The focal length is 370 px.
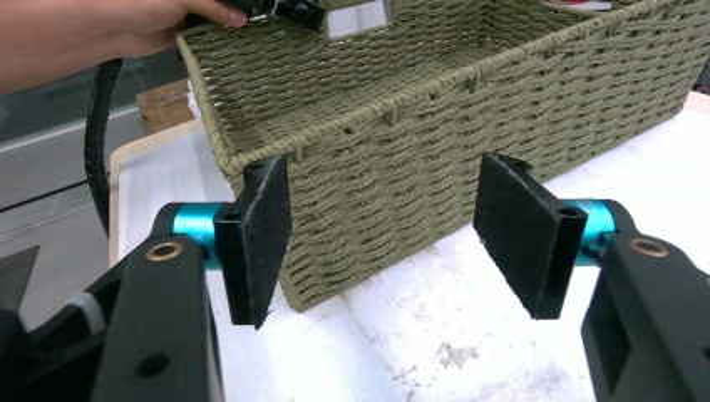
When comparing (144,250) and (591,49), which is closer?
(144,250)

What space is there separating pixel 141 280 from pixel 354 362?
0.16 m

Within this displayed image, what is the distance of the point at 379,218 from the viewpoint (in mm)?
212

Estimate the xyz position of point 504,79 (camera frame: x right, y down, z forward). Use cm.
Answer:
(8.4, -6.7, 20.2)

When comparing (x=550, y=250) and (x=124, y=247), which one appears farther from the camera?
(x=124, y=247)

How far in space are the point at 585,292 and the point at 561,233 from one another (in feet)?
0.57

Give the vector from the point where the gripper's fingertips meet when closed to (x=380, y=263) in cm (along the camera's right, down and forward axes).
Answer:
(0.8, 3.4, 12.3)

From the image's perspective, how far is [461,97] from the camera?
0.634ft

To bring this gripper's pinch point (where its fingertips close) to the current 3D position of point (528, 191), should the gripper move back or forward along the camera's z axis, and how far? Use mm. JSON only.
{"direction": "back", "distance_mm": 26}

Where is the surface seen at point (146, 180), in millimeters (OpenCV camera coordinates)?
(-222, -22, 386)

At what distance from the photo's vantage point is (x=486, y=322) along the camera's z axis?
0.684ft

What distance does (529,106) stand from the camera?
0.22 meters

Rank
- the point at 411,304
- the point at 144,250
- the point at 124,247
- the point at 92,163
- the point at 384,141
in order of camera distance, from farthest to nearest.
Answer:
the point at 92,163, the point at 124,247, the point at 411,304, the point at 384,141, the point at 144,250

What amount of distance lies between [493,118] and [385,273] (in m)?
0.12

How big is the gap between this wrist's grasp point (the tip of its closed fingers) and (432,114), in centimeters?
9.8

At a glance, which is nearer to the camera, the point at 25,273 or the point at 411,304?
the point at 411,304

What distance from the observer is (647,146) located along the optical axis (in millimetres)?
304

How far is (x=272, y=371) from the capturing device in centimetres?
20.6

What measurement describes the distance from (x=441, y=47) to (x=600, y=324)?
0.45 meters

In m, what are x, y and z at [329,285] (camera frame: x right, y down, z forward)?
(-0.016, 0.052, 0.223)

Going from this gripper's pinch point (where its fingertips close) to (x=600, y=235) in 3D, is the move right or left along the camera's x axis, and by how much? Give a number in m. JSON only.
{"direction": "right", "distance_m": 0.046}

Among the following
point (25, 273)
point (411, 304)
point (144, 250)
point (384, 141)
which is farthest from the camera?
point (25, 273)

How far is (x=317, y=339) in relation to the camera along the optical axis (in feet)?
0.71

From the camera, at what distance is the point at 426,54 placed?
1.514ft

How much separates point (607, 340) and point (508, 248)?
30 millimetres

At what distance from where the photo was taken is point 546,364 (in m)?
0.19

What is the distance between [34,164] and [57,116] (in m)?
0.43
